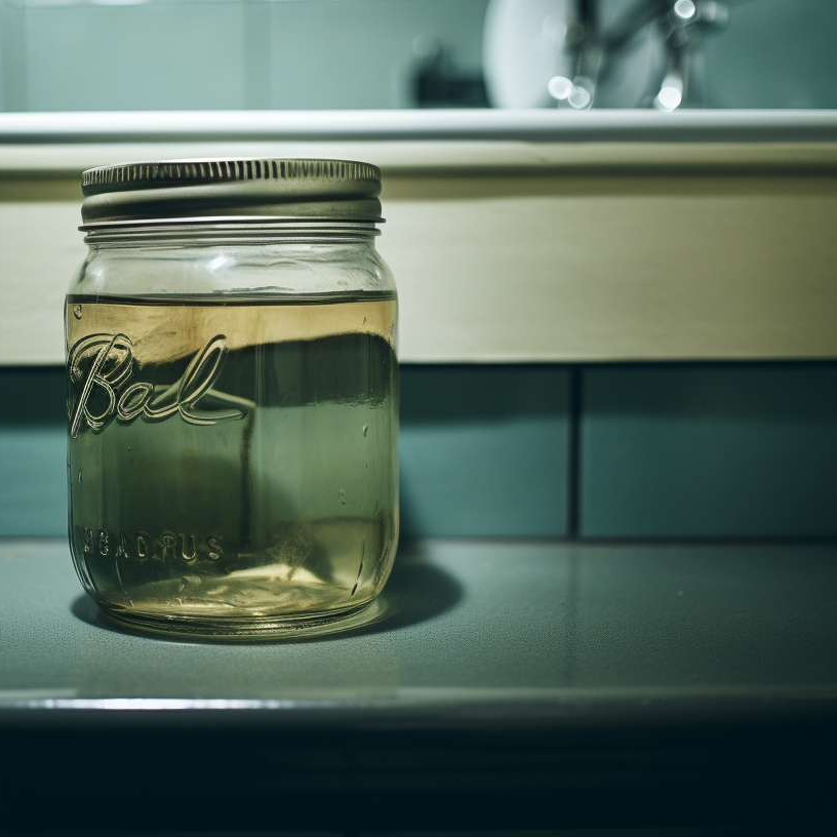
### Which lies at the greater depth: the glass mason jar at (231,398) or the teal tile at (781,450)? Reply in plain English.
The teal tile is the more distant one.

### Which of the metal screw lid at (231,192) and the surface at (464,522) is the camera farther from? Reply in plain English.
Farther: the surface at (464,522)

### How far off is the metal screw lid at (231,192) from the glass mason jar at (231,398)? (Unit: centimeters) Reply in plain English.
Just about 5.1cm.

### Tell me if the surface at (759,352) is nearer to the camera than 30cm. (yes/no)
no

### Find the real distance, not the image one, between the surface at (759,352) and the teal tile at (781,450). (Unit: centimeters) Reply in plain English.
Straight line: 3.4cm.

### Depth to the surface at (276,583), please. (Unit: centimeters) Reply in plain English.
Roughly 33.2cm.

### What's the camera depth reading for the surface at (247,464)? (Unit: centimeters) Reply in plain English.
About 33.1cm.

